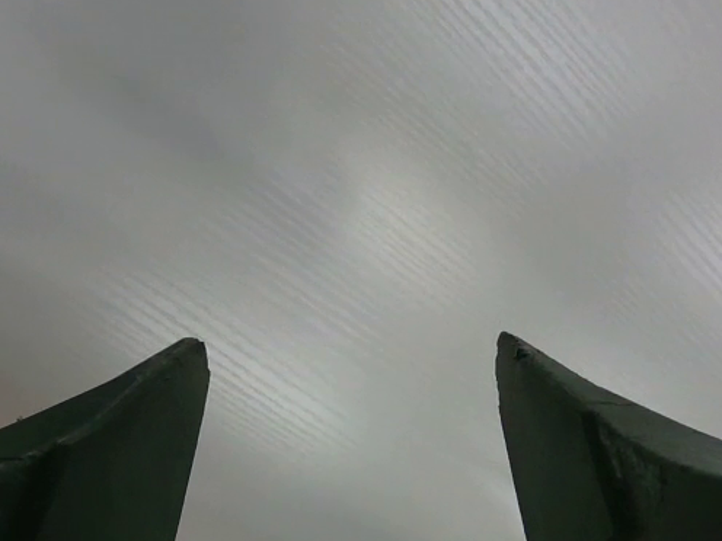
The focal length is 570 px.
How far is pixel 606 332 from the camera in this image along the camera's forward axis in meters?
0.287

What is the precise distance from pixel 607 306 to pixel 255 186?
18.0 centimetres

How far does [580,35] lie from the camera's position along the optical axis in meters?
0.237

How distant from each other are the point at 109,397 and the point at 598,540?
83mm

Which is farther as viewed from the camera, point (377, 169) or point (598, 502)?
point (377, 169)

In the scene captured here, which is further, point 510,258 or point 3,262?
point 510,258

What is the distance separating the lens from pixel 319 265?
0.800ft

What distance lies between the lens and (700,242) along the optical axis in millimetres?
282

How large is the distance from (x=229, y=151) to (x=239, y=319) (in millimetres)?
71

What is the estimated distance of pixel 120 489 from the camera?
0.093 m

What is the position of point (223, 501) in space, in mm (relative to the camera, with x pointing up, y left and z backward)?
(-112, 67, -271)

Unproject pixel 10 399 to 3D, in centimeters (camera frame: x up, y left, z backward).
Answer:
(-5.4, 14.8, -23.3)

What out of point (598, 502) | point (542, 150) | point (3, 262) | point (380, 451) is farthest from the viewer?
point (380, 451)

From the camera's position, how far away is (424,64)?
22.7 cm

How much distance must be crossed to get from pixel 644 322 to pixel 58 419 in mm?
278

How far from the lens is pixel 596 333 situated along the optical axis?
286 millimetres

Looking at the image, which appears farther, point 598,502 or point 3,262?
point 3,262

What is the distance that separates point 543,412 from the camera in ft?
0.366

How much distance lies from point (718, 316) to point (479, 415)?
13.7 centimetres

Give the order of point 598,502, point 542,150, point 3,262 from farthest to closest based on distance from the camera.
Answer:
point 542,150 > point 3,262 > point 598,502

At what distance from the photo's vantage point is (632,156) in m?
0.259

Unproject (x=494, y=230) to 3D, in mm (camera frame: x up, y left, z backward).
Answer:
(18, -59, -256)

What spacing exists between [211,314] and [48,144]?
0.296ft
